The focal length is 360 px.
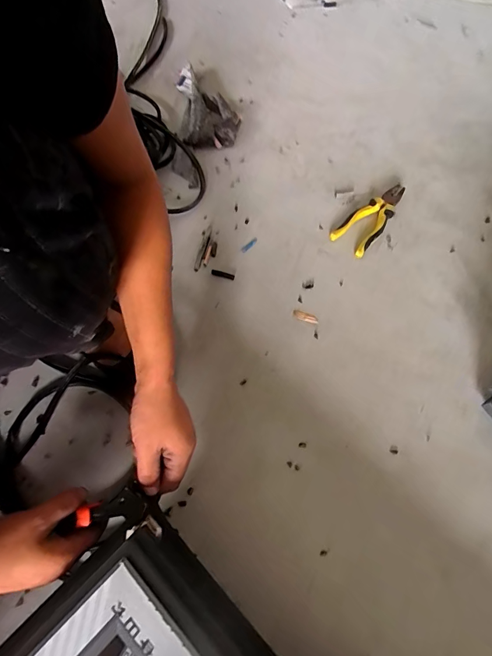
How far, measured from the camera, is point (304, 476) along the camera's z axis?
50.0cm

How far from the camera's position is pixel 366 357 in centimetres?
57.3

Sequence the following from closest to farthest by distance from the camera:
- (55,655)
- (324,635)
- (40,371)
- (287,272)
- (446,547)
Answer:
(55,655) → (324,635) → (446,547) → (40,371) → (287,272)

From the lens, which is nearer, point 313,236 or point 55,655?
point 55,655

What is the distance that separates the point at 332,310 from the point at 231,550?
1.251ft

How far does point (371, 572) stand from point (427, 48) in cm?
116.1

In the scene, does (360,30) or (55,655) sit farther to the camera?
(360,30)

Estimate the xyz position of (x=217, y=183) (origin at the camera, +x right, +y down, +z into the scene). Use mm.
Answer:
(-57, -286, 718)

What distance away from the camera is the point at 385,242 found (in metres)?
0.675

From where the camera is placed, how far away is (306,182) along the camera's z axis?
28.28 inches

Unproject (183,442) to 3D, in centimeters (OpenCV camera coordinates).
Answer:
(-6.5, 11.9, 37.8)

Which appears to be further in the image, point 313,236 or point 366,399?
point 313,236

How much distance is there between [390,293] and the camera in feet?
2.042

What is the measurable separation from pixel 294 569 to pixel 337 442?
16.9 centimetres

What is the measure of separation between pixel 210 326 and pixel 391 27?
3.182 ft

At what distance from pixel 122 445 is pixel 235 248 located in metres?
0.374

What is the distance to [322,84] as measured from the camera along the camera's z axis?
0.866 m

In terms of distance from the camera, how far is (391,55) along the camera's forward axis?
88.7 centimetres

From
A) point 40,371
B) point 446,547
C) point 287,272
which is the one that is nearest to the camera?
point 446,547

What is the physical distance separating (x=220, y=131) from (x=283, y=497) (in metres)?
0.682

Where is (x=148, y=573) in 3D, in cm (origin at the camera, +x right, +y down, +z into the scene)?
(-8.7, 22.0, 32.5)

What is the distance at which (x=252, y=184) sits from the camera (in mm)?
720

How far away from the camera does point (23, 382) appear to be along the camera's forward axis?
53.9 centimetres
